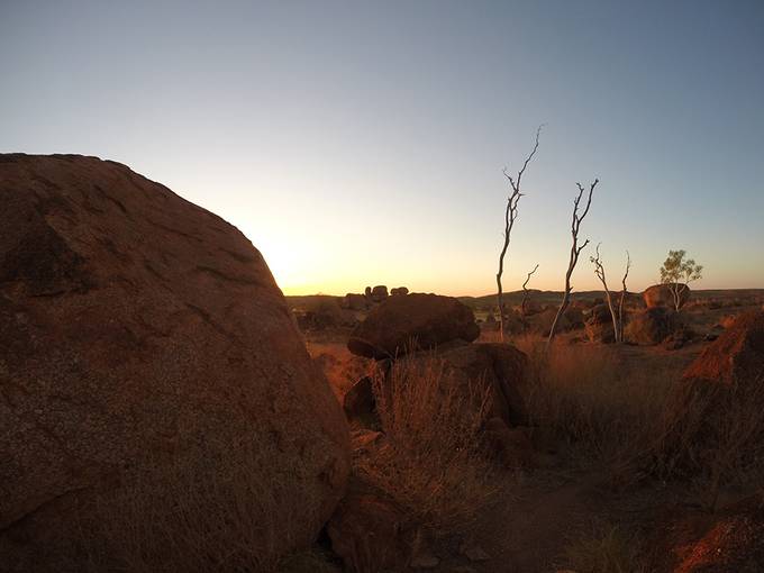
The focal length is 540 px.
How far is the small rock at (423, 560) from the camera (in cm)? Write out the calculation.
Edges: (411, 561), (439, 561)
Physical span ≈ 18.8 cm
Span in pixels = 439 − 411 = 28 px
Depth = focal length × physical span ÷ span in pixels = 540 × 18.8 ÷ 28 = 362.6 cm
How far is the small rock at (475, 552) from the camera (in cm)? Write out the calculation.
Edges: (461, 553), (488, 553)
Physical span ≈ 18.8 cm
Span in pixels = 488 − 461 = 27 px
Depth = focal length × physical span ÷ span in pixels = 540 × 18.8 ÷ 27 = 376.0 cm
